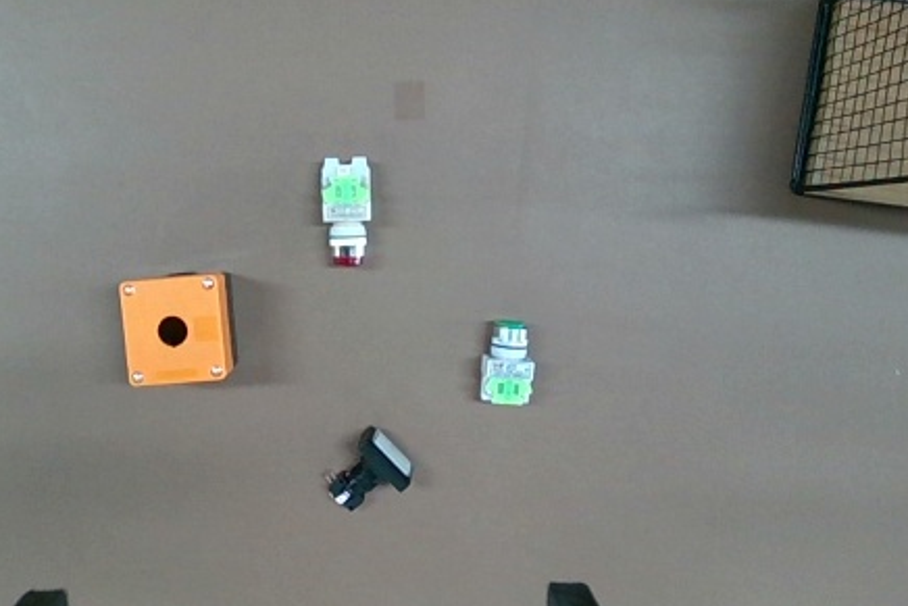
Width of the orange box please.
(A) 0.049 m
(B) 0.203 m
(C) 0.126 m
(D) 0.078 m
D

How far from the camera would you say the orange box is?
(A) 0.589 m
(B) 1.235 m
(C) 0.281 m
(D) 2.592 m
A

